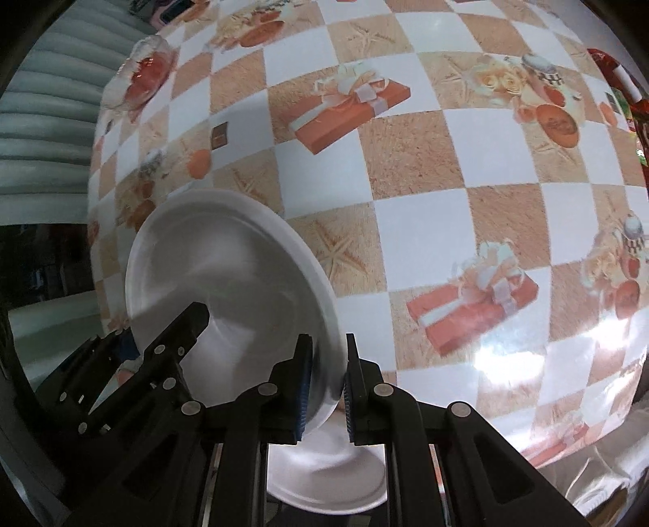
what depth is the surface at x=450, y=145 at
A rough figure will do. 12 centimeters
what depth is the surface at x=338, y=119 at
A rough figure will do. 14 centimeters
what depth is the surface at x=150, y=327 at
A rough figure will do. 14 centimeters
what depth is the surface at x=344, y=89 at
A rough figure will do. 13 centimeters
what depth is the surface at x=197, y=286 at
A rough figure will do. 15 centimeters
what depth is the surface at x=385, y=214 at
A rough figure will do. 14 centimeters
